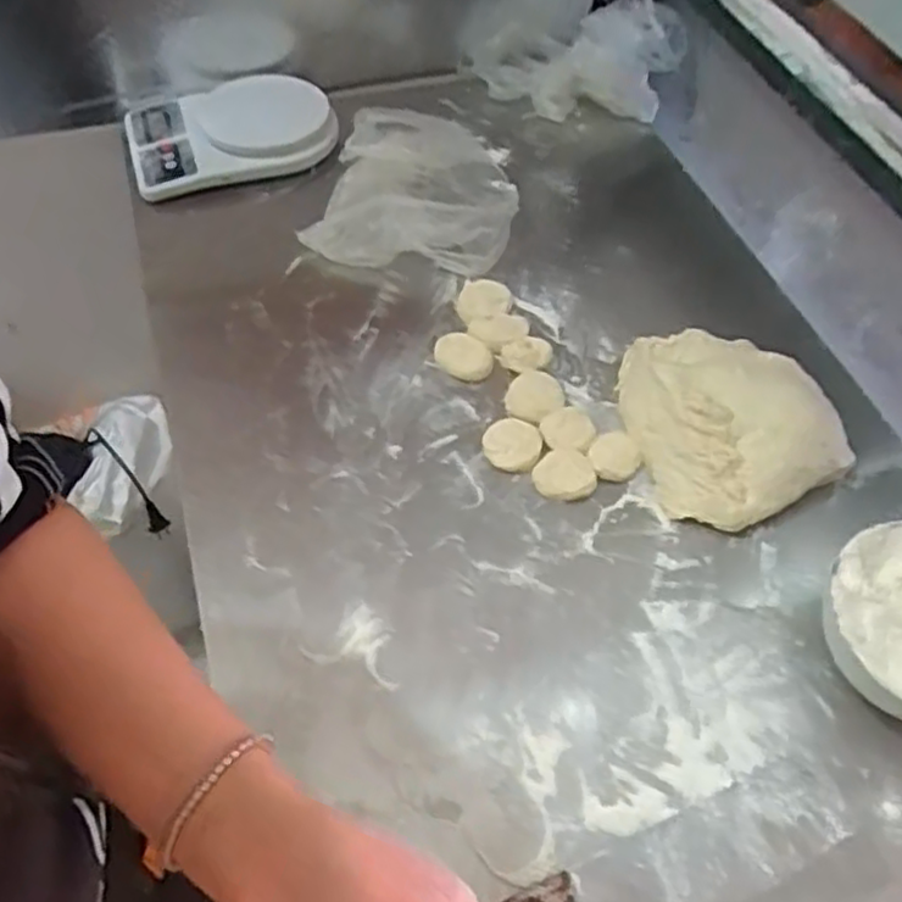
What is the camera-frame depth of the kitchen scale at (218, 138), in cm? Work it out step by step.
Edges: (130, 156), (334, 111)
Real size across the line of sight ≈ 23.0 cm
Size in pixels = √((334 − 130)² + (156 − 111)²) = 209 px
Focal length ≈ 810 px
Distance = focal length × real size ÷ size in pixels = 810 × 23.0 ÷ 209 = 89.1 cm
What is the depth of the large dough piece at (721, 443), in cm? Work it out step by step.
Edges: (624, 426), (844, 428)
Real size across the line of sight ≈ 18.4 cm
Size in pixels = √((844 − 624)² + (428 − 426)²) = 220 px
Distance = focal length × real size ÷ size in pixels = 810 × 18.4 ÷ 220 = 67.7 cm
